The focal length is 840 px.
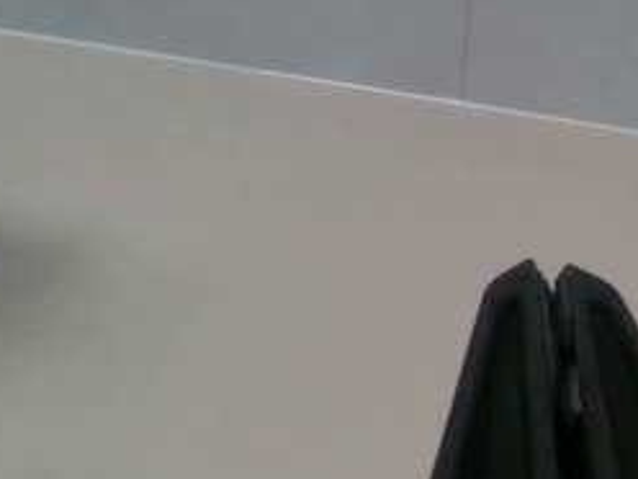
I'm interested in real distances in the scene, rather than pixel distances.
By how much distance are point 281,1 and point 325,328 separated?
0.397 m

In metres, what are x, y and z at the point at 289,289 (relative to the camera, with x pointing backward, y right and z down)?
(-0.516, -0.016, 0.031)

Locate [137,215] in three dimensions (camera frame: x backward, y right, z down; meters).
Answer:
(-0.594, -0.116, -0.014)

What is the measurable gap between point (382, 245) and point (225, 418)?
6.47 inches

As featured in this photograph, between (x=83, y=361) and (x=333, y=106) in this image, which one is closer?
(x=83, y=361)

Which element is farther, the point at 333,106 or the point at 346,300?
the point at 333,106

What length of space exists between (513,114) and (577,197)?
132 mm

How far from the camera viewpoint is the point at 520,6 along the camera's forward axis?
27.08 inches

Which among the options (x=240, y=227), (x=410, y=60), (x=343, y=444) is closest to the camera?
(x=343, y=444)

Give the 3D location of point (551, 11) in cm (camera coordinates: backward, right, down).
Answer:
(-67.8, 19.1, -18.7)

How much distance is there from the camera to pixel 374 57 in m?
0.770

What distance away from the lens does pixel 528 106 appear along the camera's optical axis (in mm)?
721

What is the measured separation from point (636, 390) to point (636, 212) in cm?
50.9

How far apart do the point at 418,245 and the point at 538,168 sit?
13.4 cm

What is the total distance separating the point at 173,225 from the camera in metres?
0.580

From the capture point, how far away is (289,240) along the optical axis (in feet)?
1.829

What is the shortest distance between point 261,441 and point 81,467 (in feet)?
0.276

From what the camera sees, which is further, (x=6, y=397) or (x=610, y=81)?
(x=610, y=81)

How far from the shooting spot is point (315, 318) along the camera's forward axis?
0.494 metres

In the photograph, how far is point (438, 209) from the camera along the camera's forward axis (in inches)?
22.62

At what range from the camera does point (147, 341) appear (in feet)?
1.606

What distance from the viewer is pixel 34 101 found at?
74.2 centimetres

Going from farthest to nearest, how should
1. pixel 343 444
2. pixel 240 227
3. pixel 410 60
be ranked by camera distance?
1. pixel 410 60
2. pixel 240 227
3. pixel 343 444
